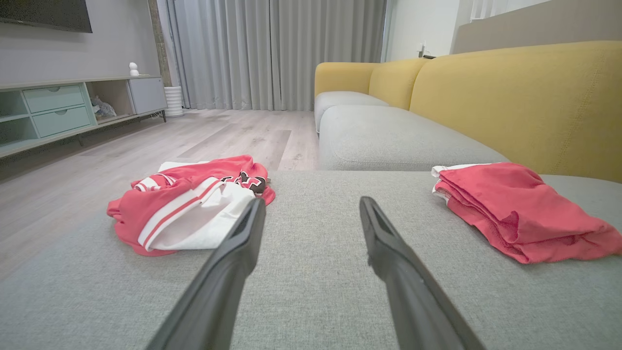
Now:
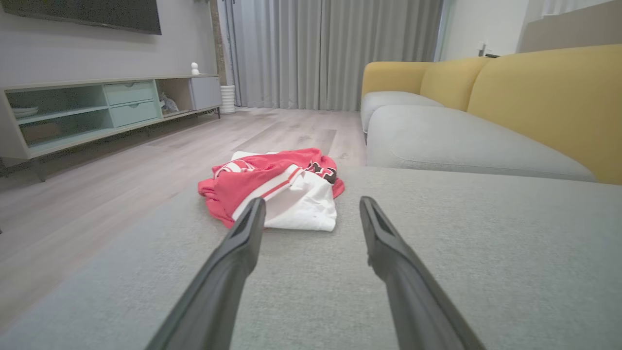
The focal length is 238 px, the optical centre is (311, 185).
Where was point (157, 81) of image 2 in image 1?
[89, 84]
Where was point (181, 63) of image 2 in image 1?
[117, 63]
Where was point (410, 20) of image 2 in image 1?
[356, 22]
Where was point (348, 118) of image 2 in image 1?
[303, 118]
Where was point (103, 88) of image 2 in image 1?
[21, 94]
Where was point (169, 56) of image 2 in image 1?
[103, 56]
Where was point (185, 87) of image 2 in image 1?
[123, 89]
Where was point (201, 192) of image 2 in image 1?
[110, 214]
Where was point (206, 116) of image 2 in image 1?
[150, 120]
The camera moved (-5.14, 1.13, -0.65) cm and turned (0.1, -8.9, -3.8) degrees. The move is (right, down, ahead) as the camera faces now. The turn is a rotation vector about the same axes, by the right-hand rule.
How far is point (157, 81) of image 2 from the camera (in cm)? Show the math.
Same point in image 1: (89, 84)
Lens distortion: too large to triangulate
Depth by eye ≈ 226.6 cm
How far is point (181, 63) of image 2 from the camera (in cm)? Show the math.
Same point in image 1: (117, 63)
Lens distortion: too large to triangulate
Depth by eye ≈ 259.3 cm
